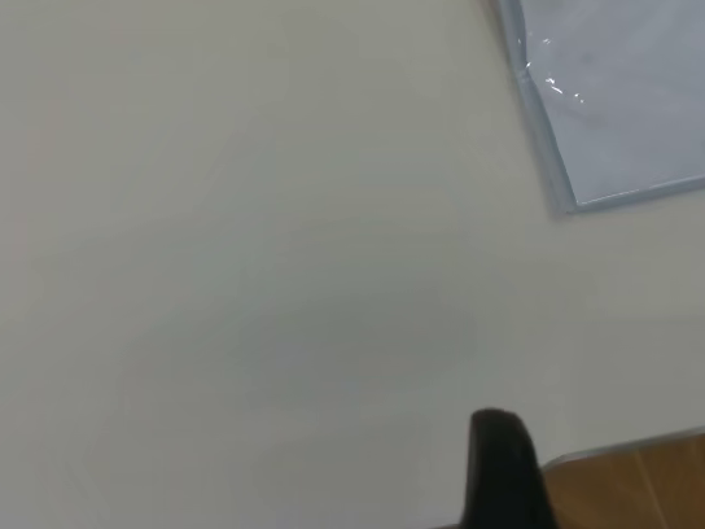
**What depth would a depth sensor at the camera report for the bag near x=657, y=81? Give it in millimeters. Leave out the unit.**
565

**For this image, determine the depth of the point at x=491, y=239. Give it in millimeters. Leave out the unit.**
518

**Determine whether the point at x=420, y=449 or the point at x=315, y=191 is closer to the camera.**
point at x=420, y=449

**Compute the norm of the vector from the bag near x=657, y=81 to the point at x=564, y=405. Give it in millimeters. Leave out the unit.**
253

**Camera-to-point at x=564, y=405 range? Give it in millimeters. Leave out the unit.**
462

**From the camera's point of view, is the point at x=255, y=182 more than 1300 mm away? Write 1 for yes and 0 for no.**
0

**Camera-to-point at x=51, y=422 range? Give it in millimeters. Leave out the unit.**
479

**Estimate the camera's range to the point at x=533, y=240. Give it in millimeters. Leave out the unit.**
516

